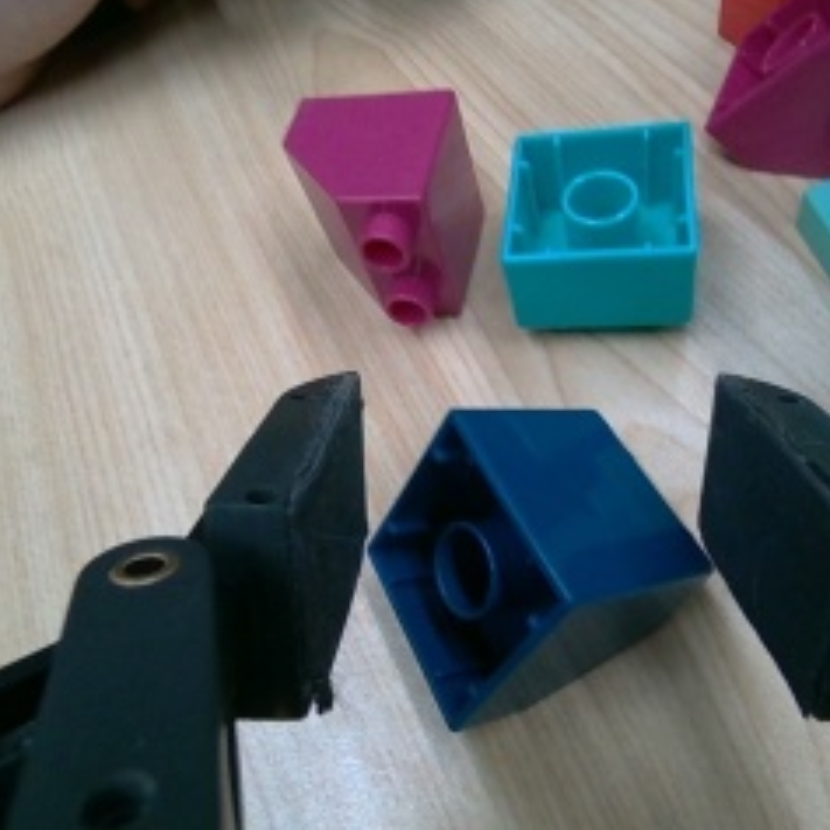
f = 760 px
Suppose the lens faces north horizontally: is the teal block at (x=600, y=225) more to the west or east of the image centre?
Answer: east
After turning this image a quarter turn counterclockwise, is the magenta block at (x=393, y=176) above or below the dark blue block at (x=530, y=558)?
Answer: below
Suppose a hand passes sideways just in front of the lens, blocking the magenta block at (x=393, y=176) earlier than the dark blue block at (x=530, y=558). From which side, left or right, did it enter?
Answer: left
